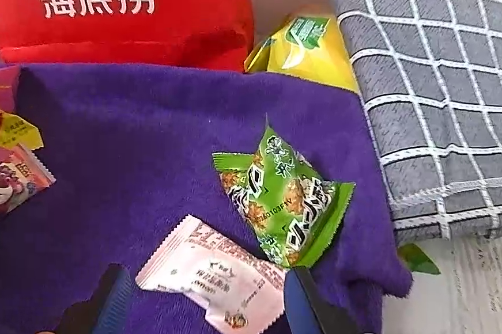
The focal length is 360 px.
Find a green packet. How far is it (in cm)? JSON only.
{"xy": [294, 210], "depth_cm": 17.7}
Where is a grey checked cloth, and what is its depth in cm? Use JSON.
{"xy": [480, 103], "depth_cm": 21.7}
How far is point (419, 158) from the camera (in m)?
0.189
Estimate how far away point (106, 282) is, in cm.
10.2
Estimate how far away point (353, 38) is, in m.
0.229
